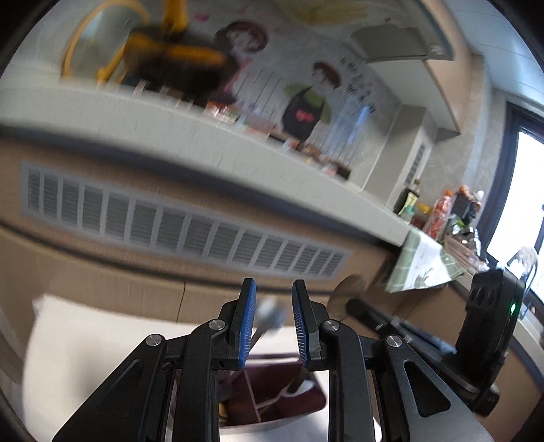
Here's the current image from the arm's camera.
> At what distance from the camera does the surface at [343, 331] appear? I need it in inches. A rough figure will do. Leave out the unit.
3
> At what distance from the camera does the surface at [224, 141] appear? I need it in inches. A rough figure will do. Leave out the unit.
8
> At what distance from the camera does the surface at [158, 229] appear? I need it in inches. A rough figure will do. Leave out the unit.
9
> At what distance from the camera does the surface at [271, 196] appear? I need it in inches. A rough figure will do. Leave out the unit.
11
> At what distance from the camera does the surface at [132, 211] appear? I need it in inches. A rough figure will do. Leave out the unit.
8
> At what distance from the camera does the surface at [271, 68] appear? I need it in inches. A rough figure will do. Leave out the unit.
25
